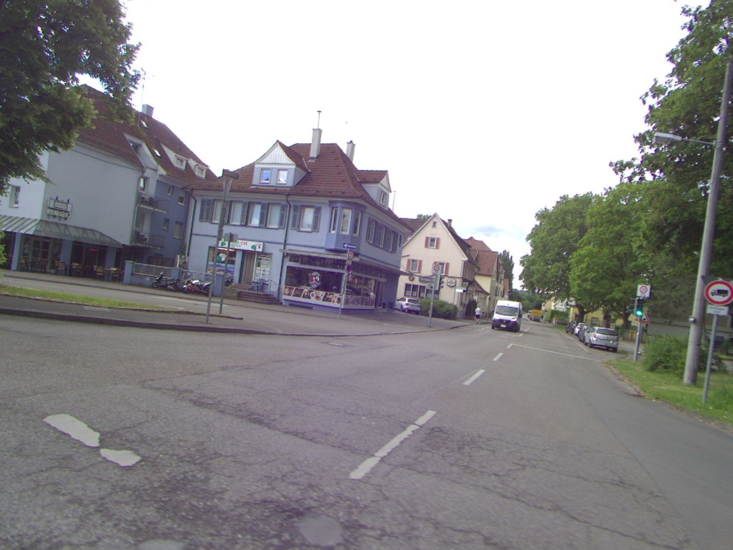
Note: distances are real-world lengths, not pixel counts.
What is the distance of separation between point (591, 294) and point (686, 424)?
47902mm

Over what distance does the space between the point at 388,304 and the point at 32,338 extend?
99.2ft

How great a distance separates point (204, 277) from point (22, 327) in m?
24.8

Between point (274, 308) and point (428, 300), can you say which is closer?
point (274, 308)

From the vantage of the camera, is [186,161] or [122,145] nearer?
[122,145]

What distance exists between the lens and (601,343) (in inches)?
1183

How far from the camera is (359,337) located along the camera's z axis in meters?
16.4

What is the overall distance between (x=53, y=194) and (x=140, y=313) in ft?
74.4

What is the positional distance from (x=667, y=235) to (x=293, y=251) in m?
20.9

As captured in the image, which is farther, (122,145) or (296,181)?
(122,145)

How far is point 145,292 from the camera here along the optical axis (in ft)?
84.4

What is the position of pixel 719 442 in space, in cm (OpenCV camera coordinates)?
(602, 275, 769)

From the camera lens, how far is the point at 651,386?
13.9 metres

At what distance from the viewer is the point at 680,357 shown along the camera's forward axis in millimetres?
17596

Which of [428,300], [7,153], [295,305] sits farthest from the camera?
[428,300]

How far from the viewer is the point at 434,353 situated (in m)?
14.6

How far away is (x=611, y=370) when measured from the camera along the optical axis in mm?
18746

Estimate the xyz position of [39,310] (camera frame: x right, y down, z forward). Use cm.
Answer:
(-770, 80, 1055)

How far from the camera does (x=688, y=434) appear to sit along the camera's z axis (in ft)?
26.0

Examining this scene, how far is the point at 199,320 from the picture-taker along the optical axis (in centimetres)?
1346

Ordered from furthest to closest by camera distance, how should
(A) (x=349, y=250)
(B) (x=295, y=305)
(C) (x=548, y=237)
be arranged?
1. (C) (x=548, y=237)
2. (B) (x=295, y=305)
3. (A) (x=349, y=250)

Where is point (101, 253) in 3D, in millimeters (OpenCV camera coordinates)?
(-22875, -1774, 38951)

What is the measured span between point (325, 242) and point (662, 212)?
18.4 metres
